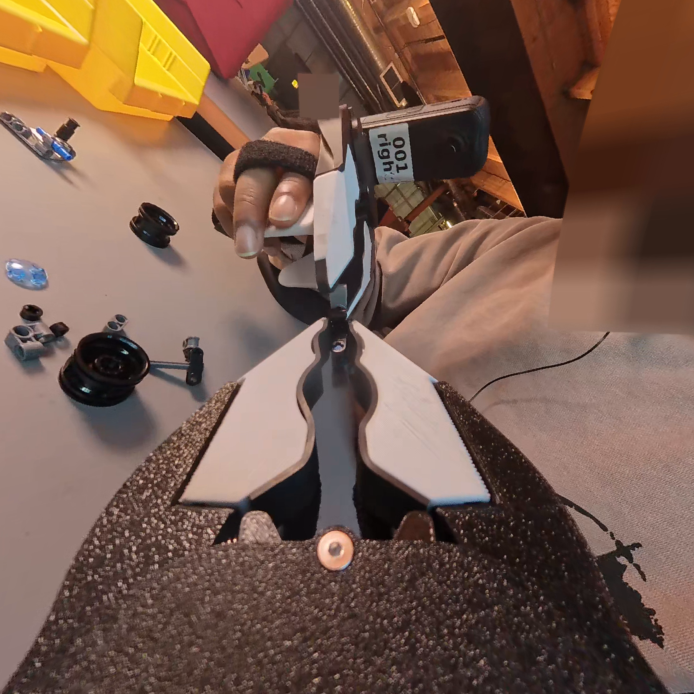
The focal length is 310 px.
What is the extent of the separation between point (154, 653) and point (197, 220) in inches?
15.18

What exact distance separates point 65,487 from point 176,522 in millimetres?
99

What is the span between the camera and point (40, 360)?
140 millimetres

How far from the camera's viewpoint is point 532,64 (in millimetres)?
3202

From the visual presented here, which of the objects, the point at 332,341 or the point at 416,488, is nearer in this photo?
the point at 416,488

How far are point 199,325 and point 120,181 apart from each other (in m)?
0.168

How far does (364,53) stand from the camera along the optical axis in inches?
201.63

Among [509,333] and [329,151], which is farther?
[509,333]

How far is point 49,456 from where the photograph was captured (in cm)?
12.0

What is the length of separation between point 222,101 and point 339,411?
2.214ft

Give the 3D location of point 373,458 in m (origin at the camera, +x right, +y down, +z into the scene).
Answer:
(0.006, 0.027, 0.072)

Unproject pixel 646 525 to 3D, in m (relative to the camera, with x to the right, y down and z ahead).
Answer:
(0.175, 0.105, 0.179)

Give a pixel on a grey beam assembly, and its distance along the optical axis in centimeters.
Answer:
[36, 136], 22.8 centimeters

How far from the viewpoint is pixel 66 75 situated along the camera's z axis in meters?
0.322

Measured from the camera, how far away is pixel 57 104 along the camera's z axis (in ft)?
0.941

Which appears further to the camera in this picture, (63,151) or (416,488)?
(63,151)

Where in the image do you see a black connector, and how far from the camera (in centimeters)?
(193,359), 19.1 centimeters

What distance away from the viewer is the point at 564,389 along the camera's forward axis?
9.41 inches

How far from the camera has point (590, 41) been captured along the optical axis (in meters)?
3.124
